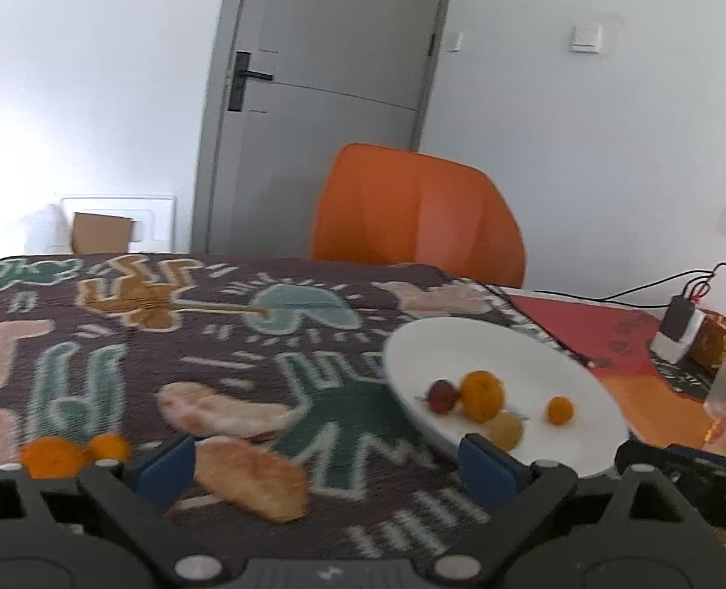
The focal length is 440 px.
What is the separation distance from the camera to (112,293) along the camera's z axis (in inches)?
14.85

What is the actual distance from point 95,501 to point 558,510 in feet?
0.31

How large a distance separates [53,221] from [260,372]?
142.6cm

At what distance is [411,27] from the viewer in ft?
5.19

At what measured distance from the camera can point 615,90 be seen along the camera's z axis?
0.90 metres

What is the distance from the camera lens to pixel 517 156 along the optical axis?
49.98 inches

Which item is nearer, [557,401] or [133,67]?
[557,401]

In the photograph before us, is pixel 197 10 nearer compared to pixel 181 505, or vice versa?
pixel 181 505

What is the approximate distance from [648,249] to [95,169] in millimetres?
1766

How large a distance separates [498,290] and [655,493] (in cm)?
56.5

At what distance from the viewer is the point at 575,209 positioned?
3.496 feet

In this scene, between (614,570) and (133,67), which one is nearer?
(614,570)

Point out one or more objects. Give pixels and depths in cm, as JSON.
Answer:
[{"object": "grey door", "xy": [334, 86], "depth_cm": 159.2}]

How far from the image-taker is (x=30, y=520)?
0.178ft

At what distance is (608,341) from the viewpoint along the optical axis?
1.911ft

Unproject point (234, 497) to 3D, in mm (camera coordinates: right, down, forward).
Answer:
(-67, 106, 208)

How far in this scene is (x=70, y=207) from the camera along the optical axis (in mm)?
1393

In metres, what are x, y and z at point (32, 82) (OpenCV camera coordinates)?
(-1.187, -0.832, 1.152)
